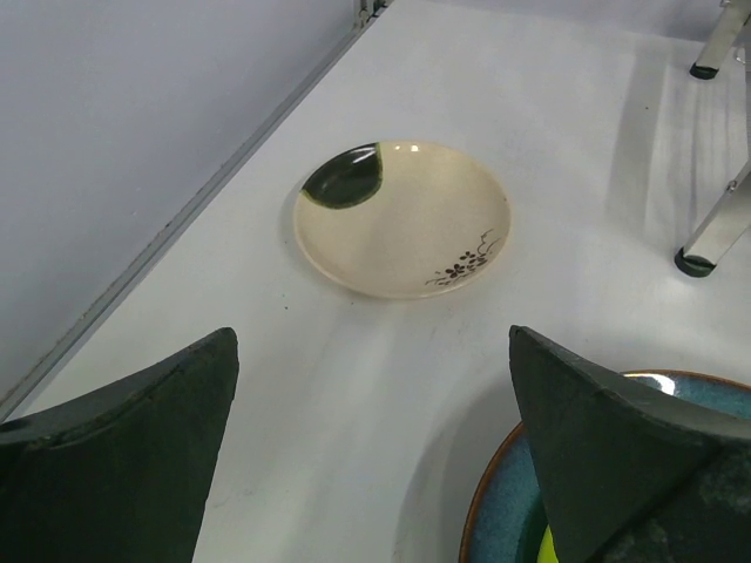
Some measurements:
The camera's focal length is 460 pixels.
To make the centring error on the blue-grey plate at [505, 527] worse, should the camera be rotated right or left?
Answer: left
To slide the blue-grey plate at [505, 527] toward the centre of the photo, which side of it should I push, right or left?
Answer: right
